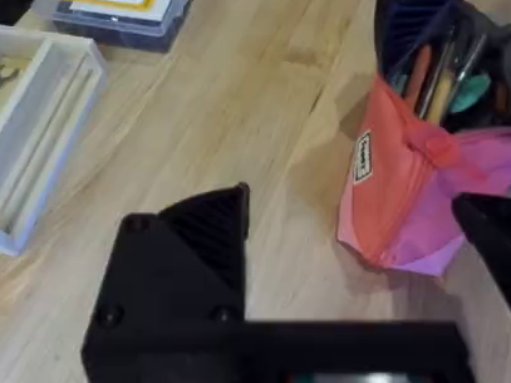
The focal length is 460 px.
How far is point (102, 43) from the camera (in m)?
0.44
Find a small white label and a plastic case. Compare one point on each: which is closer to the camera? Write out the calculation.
Small white label: at (363, 168), depth ≈ 31.9 cm
Plastic case: at (107, 25), depth ≈ 41.7 cm
Compare the depths: 31.9 < 41.7
Answer: small white label
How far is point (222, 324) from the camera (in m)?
0.10
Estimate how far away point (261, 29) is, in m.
0.44
